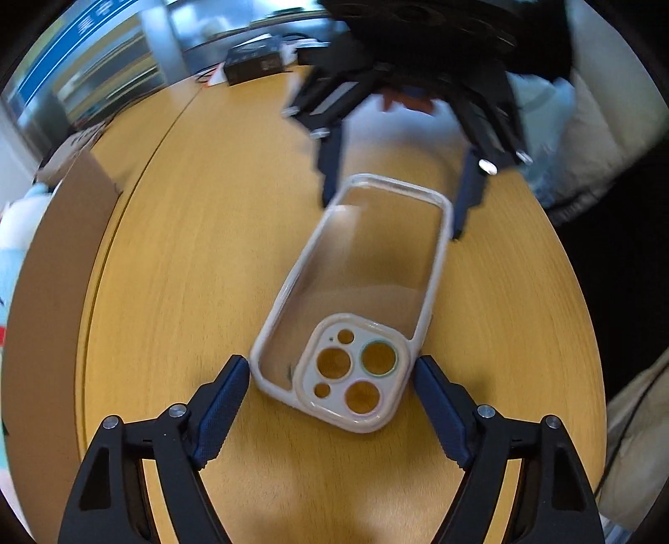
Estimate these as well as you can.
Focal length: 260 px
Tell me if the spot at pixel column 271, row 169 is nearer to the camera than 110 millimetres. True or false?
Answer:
false
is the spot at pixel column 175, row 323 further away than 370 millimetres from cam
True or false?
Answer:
false
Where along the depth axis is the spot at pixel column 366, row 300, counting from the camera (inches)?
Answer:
I'd say 5.9 inches.
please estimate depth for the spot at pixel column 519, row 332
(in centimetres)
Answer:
Roughly 13.2 centimetres from the viewpoint.
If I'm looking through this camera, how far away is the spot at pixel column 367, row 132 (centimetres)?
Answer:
21.9 centimetres.
